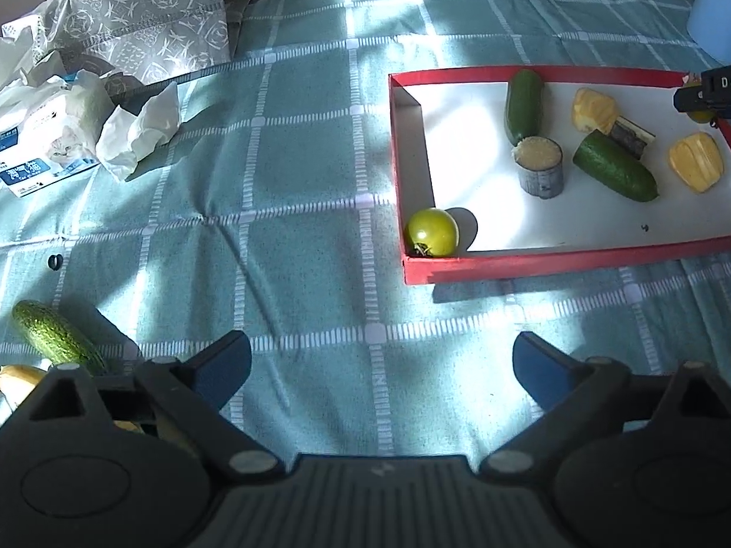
1. Estimate the small green round fruit at (433, 229)'s real width, not how big it looks in the image. Give it in centimeters.
3.3
2. I'd like the distance from the camera to the small green round fruit at (433, 229). Give it in centimeters.
26.8
3. distance the red-rimmed white tray at (453, 162) and the yellow ridged fruit segment at (695, 157)
Give it in centimeters.
20.9
